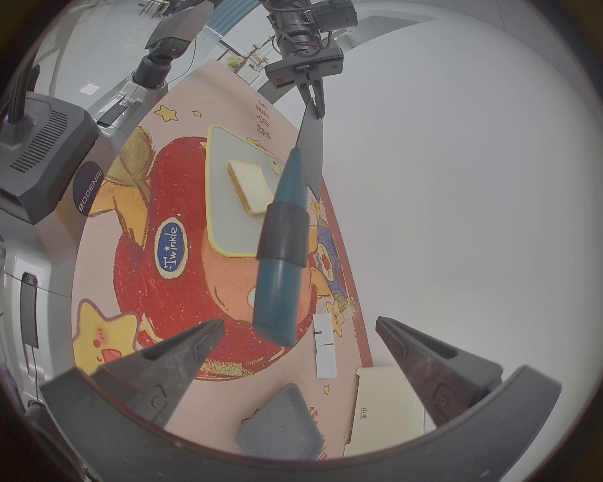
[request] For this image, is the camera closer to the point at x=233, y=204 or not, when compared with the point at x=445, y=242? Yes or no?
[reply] Yes.
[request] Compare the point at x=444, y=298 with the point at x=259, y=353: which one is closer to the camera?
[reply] The point at x=259, y=353.
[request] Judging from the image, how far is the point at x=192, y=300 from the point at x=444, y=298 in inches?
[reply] 21.8 inches.
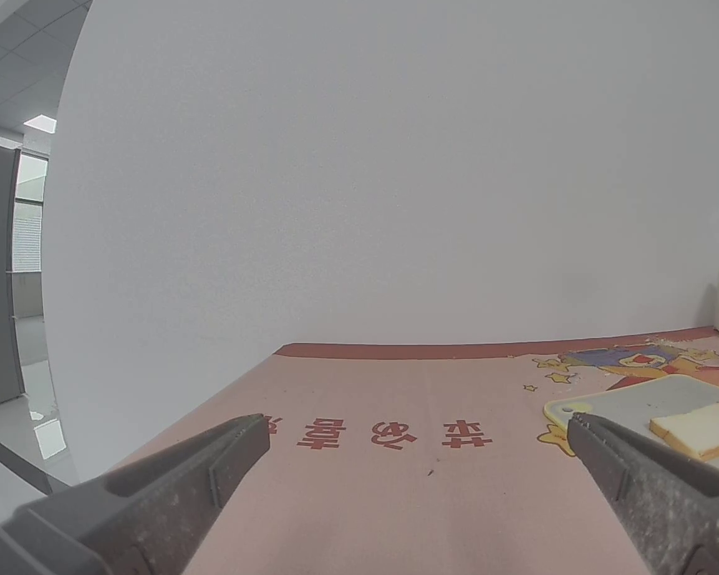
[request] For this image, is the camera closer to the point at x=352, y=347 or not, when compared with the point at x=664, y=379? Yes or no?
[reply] No.
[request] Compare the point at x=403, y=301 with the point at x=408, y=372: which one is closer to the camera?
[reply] The point at x=408, y=372.
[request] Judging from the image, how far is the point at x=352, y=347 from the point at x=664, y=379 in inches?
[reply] 21.2 inches.
